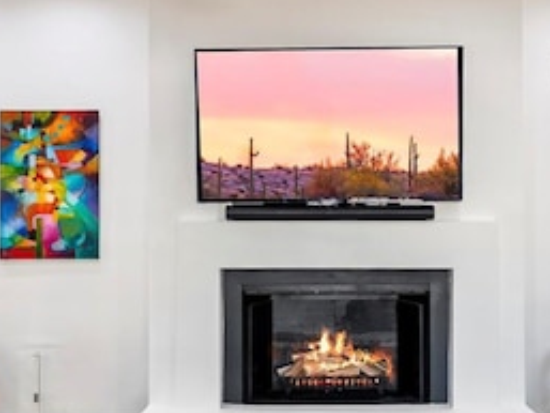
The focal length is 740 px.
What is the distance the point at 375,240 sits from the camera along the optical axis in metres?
4.23

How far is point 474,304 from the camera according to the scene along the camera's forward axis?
4.17 meters

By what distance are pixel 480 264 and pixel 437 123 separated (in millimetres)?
852

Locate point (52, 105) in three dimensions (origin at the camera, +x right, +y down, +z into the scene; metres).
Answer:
(-1.46, -0.66, 5.02)

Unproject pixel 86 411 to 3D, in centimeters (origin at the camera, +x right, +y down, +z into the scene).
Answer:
(-124, 136, 495)

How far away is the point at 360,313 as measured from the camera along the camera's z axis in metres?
4.38

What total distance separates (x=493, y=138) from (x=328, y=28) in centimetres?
116

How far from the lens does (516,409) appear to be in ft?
13.4

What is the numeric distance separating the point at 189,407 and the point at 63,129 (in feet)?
6.66

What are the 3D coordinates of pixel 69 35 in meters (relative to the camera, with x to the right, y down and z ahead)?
(-1.35, -1.13, 5.05)

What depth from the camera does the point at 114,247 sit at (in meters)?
4.97

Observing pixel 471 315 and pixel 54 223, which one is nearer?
pixel 471 315

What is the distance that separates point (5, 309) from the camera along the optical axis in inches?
197

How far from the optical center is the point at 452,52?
4.23m

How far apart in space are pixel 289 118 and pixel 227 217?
0.68 meters

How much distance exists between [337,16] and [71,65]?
1842 millimetres

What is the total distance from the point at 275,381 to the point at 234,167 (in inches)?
50.5

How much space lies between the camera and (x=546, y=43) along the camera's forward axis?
484cm

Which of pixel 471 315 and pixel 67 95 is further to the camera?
pixel 67 95

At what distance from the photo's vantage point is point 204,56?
4.35 meters
